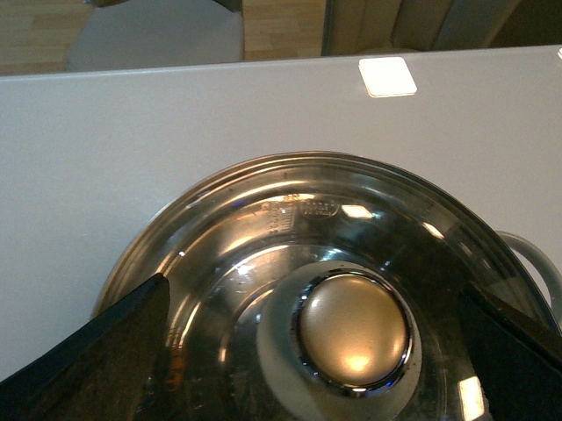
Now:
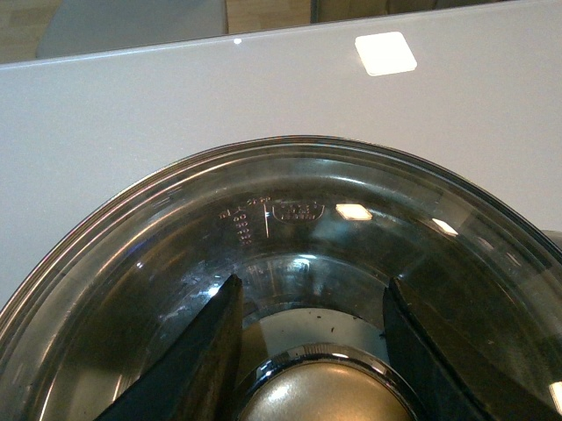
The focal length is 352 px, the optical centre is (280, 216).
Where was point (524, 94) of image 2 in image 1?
[506, 120]
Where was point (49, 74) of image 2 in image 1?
[99, 80]
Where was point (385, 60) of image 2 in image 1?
[389, 85]
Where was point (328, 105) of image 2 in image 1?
[339, 120]
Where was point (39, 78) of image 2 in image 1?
[90, 83]
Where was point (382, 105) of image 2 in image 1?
[384, 123]
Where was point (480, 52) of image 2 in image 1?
[470, 82]
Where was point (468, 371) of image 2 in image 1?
on the gripper
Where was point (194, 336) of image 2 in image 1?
on the gripper
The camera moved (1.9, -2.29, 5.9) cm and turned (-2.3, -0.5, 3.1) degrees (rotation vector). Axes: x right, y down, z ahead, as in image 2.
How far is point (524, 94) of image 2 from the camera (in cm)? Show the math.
In image 1: (506, 120)
Lens distortion: small
With the camera's turn undone = (506, 120) rotated by (2.3, 0.5, -3.1) degrees = (507, 92)
Shift in x = 507 - 524 = -17 px
Pixels from centre = 507 - 280 = 227 px
Depth = (focal length · move right - pixels from centre · move ahead) / shift = (352 · 1.9 - 227 · 5.9) / (-17) = (668.8 - 1339.3) / (-17) = -670.5 / (-17) = 39.4 cm
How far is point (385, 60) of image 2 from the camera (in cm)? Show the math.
In image 1: (389, 85)
Lens distortion: small
With the camera's turn undone = (389, 85) rotated by (2.3, 0.5, -3.1) degrees = (386, 62)
Shift in y = 62 - 60 = 2 px, too small to triangulate
Depth ≈ 42.6 cm
